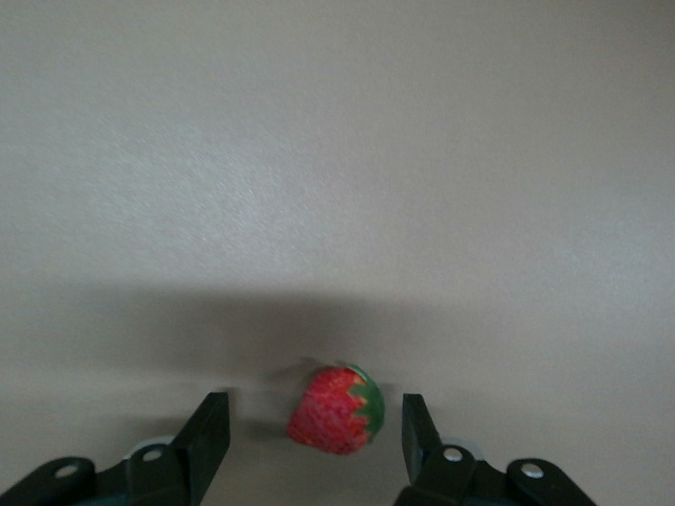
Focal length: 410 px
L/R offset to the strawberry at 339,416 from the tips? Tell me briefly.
Maybe 1.0 cm to the right.

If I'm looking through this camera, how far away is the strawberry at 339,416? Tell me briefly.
Somewhere near 15.1 cm.

